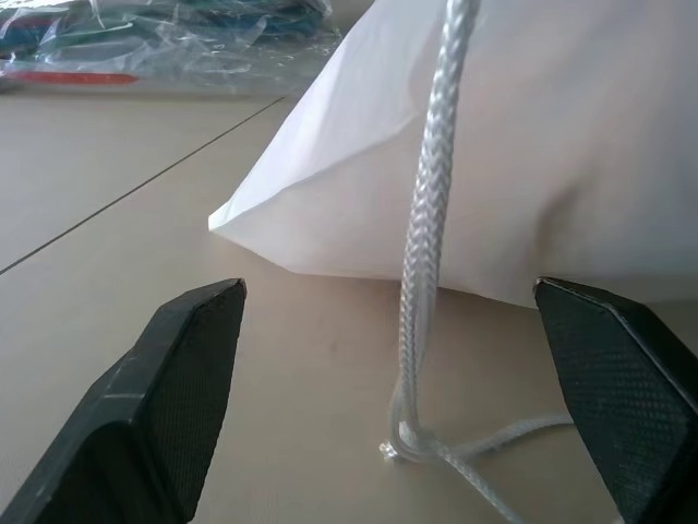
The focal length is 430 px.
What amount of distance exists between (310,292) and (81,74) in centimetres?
24.6

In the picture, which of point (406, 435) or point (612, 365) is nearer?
point (612, 365)

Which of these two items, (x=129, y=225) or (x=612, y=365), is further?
(x=129, y=225)

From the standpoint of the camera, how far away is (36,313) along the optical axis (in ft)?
0.467

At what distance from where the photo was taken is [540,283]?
0.309 ft

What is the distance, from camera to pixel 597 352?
0.077 meters

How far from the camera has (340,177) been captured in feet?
0.379

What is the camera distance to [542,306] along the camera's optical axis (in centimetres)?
9.3

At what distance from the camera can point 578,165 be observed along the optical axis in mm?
85

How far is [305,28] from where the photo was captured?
0.377m

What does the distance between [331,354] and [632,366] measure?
0.086 m

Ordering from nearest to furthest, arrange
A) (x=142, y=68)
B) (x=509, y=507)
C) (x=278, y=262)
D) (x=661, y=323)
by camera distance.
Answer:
(x=661, y=323) < (x=509, y=507) < (x=278, y=262) < (x=142, y=68)

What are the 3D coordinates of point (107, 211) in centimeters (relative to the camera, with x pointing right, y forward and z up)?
(-10.7, 18.8, 2.3)

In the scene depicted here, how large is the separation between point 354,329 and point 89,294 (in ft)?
0.310

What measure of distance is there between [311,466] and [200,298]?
0.183ft

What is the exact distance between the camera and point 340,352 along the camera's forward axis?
0.136 meters

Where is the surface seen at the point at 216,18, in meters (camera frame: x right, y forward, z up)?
(-0.104, 0.332, 0.192)

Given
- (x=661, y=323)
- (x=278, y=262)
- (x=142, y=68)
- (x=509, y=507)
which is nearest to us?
(x=661, y=323)

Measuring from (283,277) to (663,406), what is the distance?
122 millimetres

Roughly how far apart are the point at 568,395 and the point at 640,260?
35 mm

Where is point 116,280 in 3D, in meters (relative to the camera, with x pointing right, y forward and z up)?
(-0.086, 0.157, -0.006)

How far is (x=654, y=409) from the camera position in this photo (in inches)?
2.44

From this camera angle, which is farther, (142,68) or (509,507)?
(142,68)
